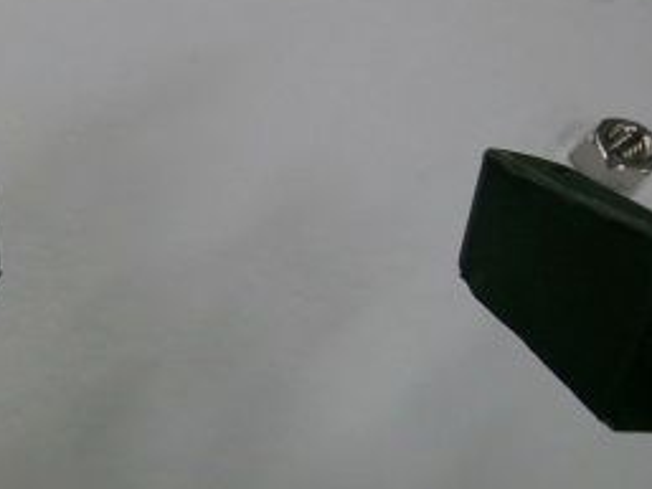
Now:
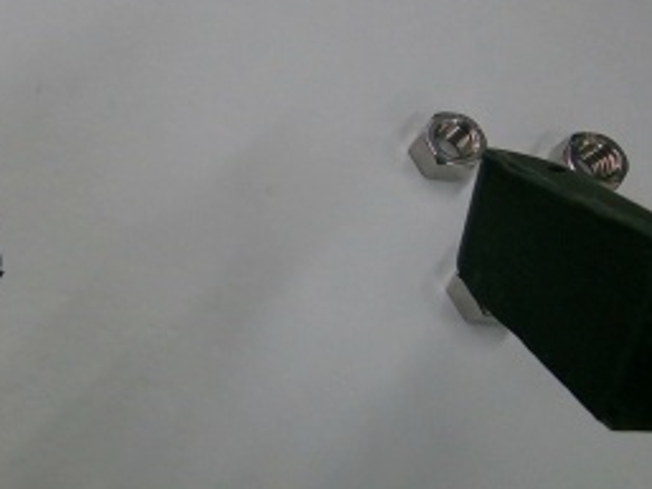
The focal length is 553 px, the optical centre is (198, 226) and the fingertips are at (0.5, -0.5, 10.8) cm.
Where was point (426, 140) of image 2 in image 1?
[596, 144]
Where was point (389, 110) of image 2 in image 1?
[547, 116]
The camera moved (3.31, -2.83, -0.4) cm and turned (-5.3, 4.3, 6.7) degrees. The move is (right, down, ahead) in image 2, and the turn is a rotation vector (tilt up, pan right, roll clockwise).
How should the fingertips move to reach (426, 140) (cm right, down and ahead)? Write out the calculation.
In image 1: (596, 144)
Lens distortion: small
Corrected for the turn = (596, 144) rotated by (5.3, -4.3, -6.7) degrees = (529, 54)
Parallax in x = 529 - 426 = 103 px
Pixels from centre = 529 - 198 = 331 px
Depth = (focal length * move right - pixels from centre * move ahead) / parallax = (553 * 3.31 - 331 * (-0.4)) / 103 = (1830.43 - (-132.4)) / 103 = 1962.83 / 103 = 19.1 cm
Right of the camera = (x - centre x) * depth / focal length = (426 - 198) * 19.1 / 553 = 7.9 cm
Down from the camera = (y - centre y) * depth / focal length = (140 - 226) * 19.1 / 553 = -3.0 cm
From the fingertips = (right, down, depth) - fingertips = (7.9, -3.0, 19.1) - (0.5, -0.5, 10.8) = (7.4, -2.5, 8.3) cm
Between the fingers? no
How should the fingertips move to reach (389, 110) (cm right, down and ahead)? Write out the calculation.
In image 1: (547, 116)
Lens distortion: small
Corrected for the turn = (547, 116) rotated by (5.3, -4.3, -6.7) degrees = (482, 30)
Parallax in x = 482 - 389 = 93 px
Pixels from centre = 482 - 198 = 284 px
Depth = (focal length * move right - pixels from centre * move ahead) / parallax = (553 * 3.31 - 284 * (-0.4)) / 93 = (1830.43 - (-113.6)) / 93 = 1944.03 / 93 = 20.9 cm
Right of the camera = (x - centre x) * depth / focal length = (389 - 198) * 20.9 / 553 = 7.2 cm
Down from the camera = (y - centre y) * depth / focal length = (110 - 226) * 20.9 / 553 = -4.4 cm
From the fingertips = (right, down, depth) - fingertips = (7.2, -4.4, 20.9) - (0.5, -0.5, 10.8) = (6.7, -3.9, 10.1) cm
Between the fingers? no
